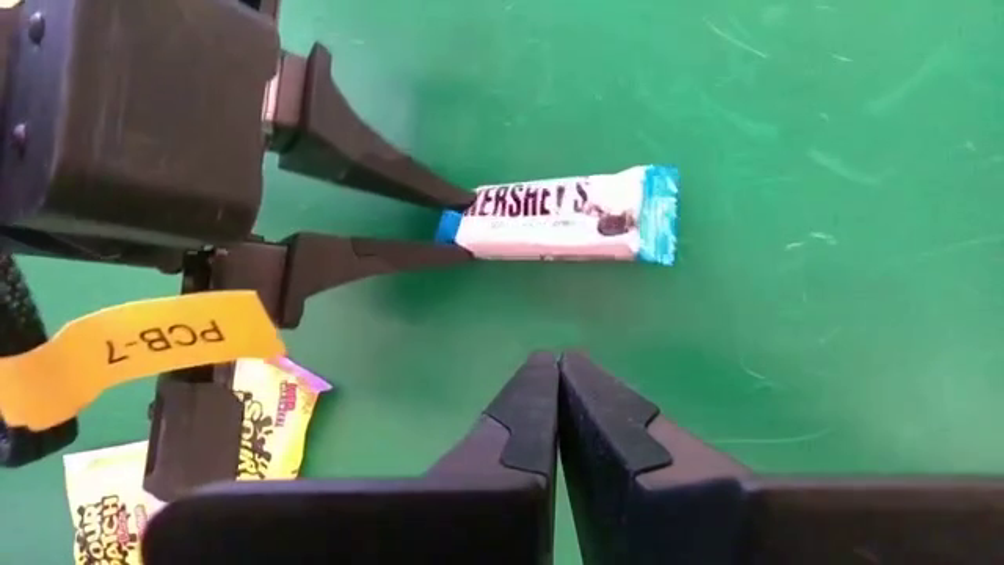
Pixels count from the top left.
Q: Horizontal direction for moving the slim white-and-blue packet at (601,217) to the yellow packet at (113,507)? (left/right)
A: left
Q: Can you tell me if the slim white-and-blue packet at (601,217) is narrow enough for a gripper that opens to 1.9 in? Answer yes or no.
A: yes
Q: If you start at the slim white-and-blue packet at (601,217) and move toward the yellow packet at (113,507) in the picture, do you go down or up?
A: down
